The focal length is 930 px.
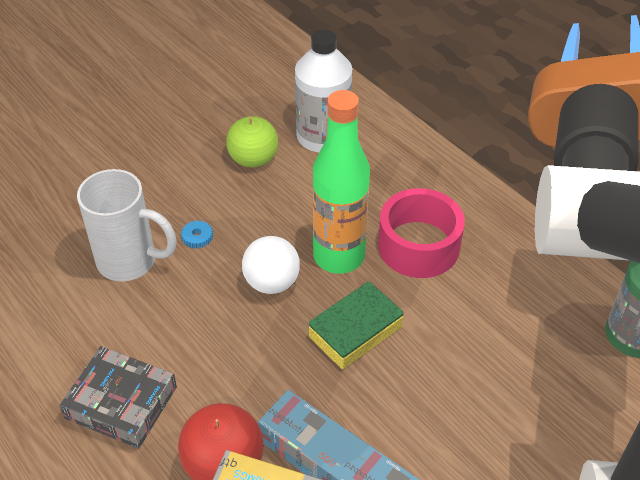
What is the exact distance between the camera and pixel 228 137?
3.757 ft

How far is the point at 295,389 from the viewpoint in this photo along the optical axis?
0.960m

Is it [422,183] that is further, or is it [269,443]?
[422,183]

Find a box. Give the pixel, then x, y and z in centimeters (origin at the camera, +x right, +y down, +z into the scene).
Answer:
[118,396], at (-19.9, 15.5, 92.3)

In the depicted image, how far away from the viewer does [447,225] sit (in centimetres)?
108.7

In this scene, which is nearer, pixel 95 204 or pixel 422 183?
pixel 95 204

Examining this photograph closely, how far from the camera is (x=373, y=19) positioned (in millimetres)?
2714

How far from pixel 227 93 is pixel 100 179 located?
0.305 m

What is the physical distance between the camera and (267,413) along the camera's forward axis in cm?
89.8

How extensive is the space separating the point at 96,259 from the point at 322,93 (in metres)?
0.329

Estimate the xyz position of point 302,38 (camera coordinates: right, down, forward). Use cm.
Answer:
(-2.5, -29.1, 134.5)

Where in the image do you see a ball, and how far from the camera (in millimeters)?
(270, 264), 995 millimeters

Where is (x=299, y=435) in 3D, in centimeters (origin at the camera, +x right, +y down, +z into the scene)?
(-1.9, 18.5, 88.3)

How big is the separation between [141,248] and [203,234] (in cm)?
8.6

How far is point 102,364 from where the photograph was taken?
3.109ft

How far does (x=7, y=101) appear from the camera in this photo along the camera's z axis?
125.4cm

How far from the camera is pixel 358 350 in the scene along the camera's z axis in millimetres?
971

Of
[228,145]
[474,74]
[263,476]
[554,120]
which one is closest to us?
[263,476]

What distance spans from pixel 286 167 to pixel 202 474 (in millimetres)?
452
